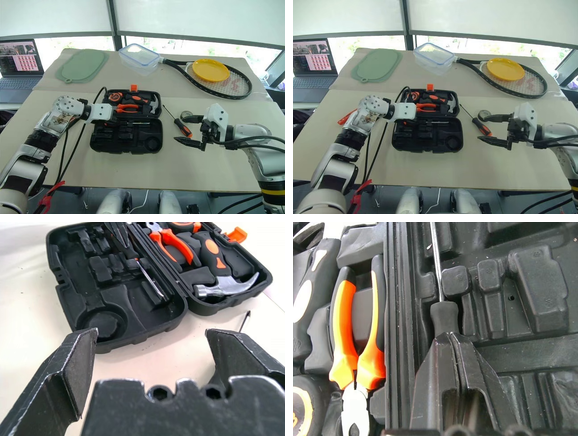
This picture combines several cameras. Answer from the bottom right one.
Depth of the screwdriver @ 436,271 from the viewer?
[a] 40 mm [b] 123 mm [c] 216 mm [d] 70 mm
[b] 123 mm
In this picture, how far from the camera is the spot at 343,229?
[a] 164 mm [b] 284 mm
[a] 164 mm
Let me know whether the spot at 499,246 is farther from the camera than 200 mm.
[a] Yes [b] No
[b] No
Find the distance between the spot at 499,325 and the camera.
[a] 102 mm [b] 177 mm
[a] 102 mm
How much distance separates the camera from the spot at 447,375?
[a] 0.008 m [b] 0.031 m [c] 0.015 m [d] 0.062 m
[d] 0.062 m
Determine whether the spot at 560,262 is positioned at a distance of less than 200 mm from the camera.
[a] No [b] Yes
[b] Yes
